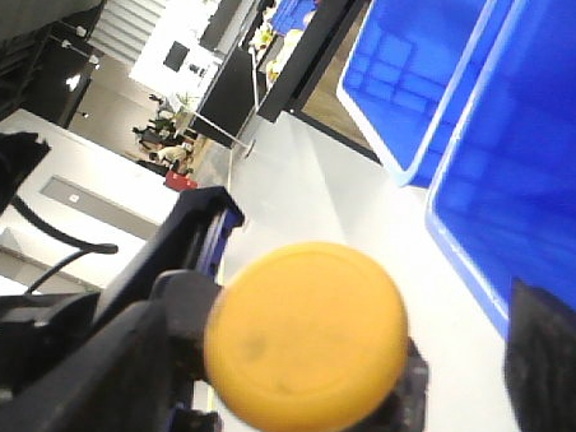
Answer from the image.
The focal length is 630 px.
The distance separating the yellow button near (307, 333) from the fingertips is 0.6cm.
